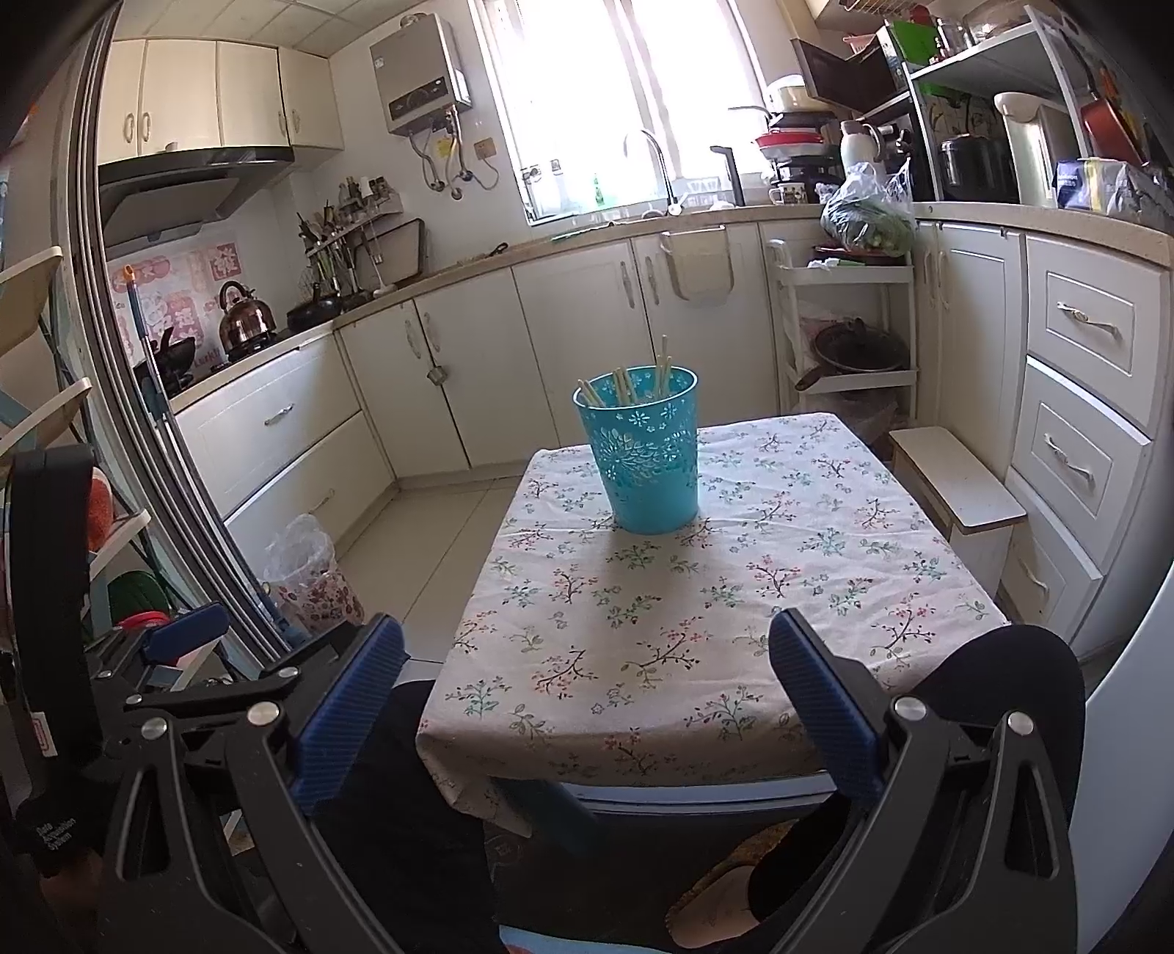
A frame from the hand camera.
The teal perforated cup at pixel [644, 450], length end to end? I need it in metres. Approximately 0.198 m.
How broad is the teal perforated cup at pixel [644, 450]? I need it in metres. Approximately 0.115 m.
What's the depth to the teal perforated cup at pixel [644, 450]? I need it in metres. Approximately 0.443 m.
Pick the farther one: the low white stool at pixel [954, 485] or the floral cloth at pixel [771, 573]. The low white stool.
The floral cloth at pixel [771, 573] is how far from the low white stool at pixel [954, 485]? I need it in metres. Approximately 0.581 m.
